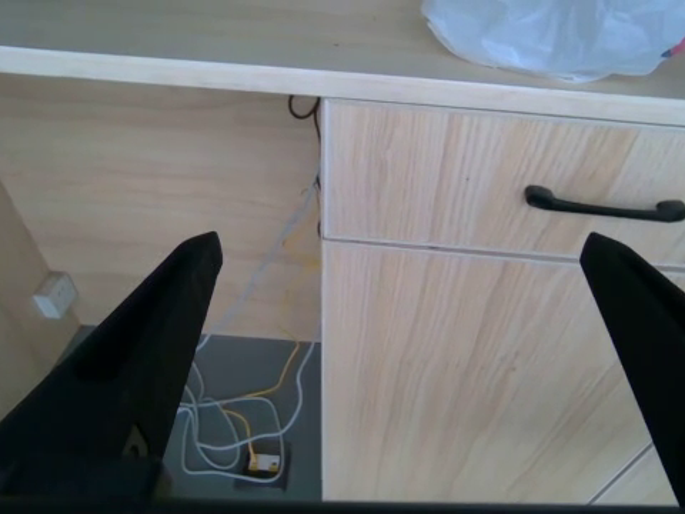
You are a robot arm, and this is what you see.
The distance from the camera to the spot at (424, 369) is 51.1 centimeters.
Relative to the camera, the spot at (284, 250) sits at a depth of 107.7 centimeters.
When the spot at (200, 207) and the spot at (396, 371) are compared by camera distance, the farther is the spot at (200, 207).
